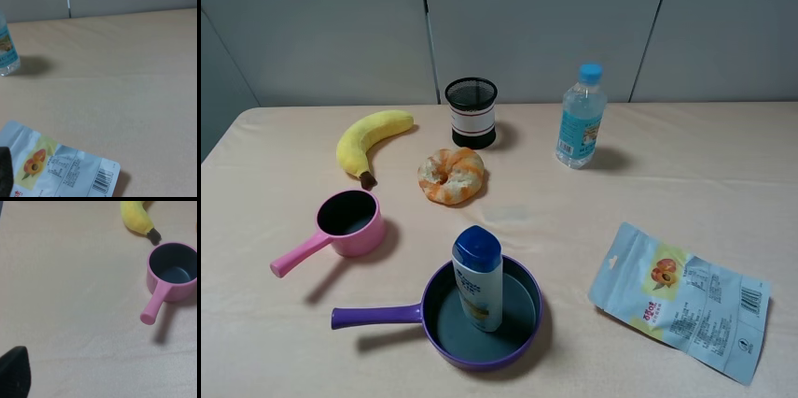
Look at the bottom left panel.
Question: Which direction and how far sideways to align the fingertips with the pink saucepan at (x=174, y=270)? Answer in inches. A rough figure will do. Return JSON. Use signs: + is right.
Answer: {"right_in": 5}

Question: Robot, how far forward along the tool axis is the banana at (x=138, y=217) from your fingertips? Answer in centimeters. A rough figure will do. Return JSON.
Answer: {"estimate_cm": 37}

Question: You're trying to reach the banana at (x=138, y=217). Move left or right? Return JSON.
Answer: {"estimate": "right"}

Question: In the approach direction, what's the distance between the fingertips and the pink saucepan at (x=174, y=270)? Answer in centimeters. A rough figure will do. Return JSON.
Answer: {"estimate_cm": 30}

